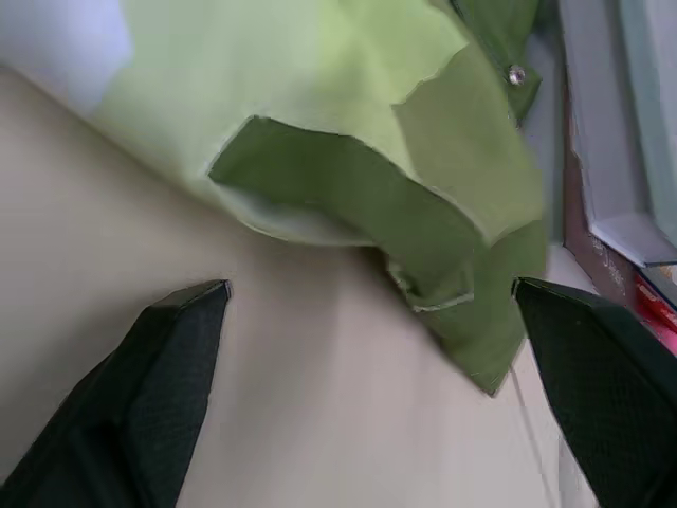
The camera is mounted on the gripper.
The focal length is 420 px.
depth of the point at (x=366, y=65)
It's 11.1 cm away.

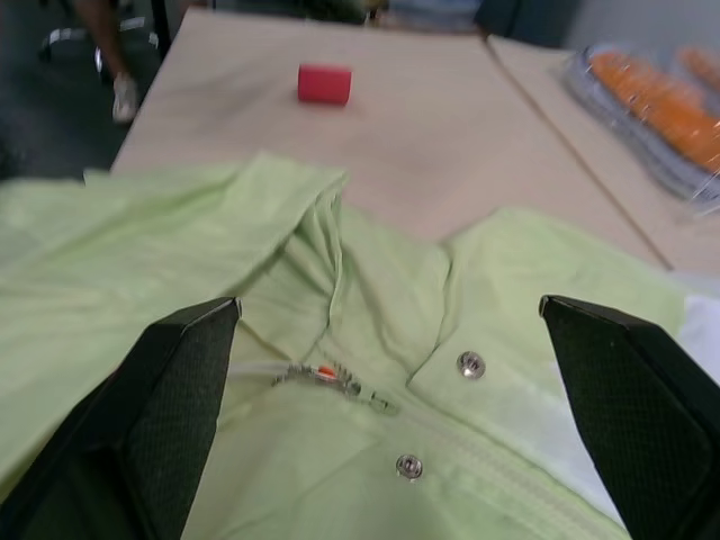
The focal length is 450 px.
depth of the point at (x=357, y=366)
It's 20.4 cm away.

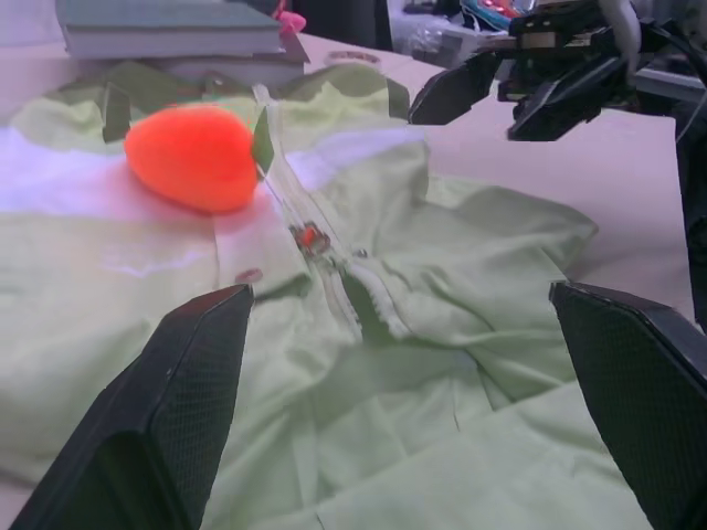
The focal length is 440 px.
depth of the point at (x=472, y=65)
It's 26.2 cm away.

